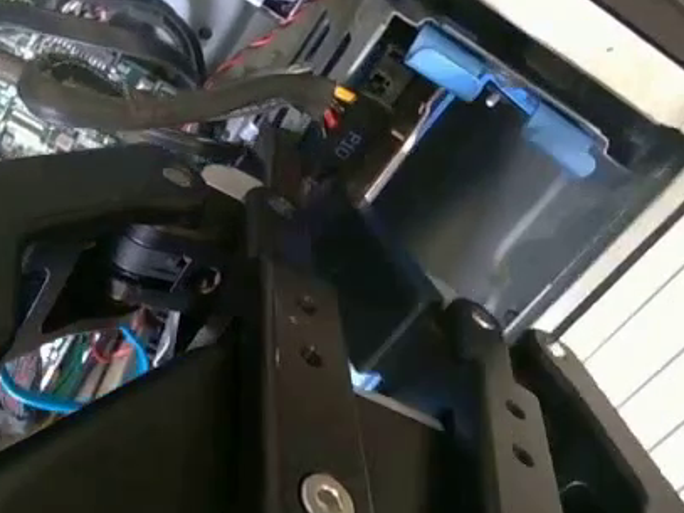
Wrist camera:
Of the point at (x=283, y=473) and the point at (x=414, y=431), the shallower in depth is the point at (x=283, y=473).
Of the point at (x=336, y=377) and the point at (x=499, y=163), the one in front from the camera's view is the point at (x=336, y=377).
From where the picture was taken, the point at (x=520, y=449) is about 3.5 in away.
The distance from the camera to the point at (x=505, y=453) is 3.4 in.
The camera is separated from the point at (x=247, y=372) by 3.3 in.
